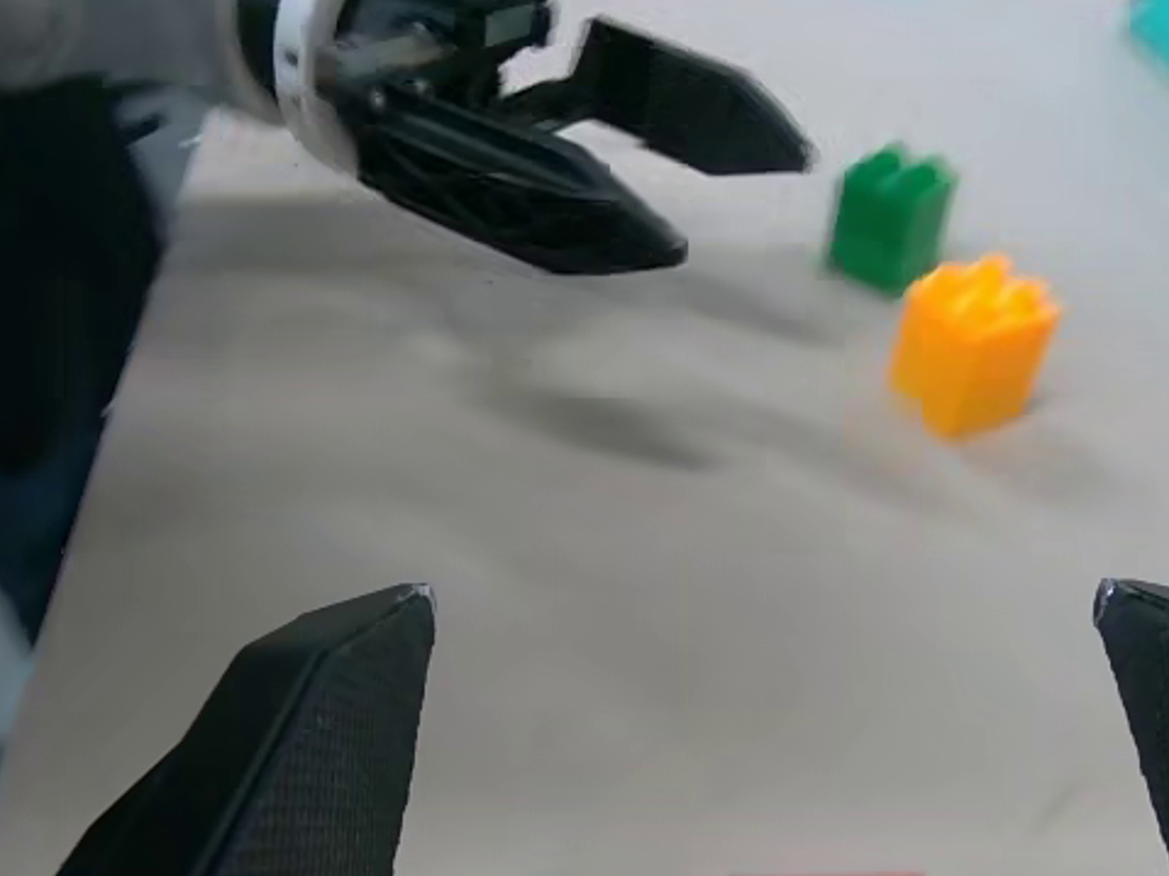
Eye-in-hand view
Input: The green cube at 892,211 width in centimeters? Leave out the unit.
Output: 3.5
Input: Tell me: the yellow cube at 977,325 or the green cube at 892,211, which is nearer the camera?
Output: yellow cube
Input: the yellow cube at 977,325 broader than 7 centimeters
(Y/N)
Output: N
Input: How much distance lies between the yellow cube at 977,325 and the green cube at 892,211, point to point in centimeters? Leave out the unit.
Output: 6.3
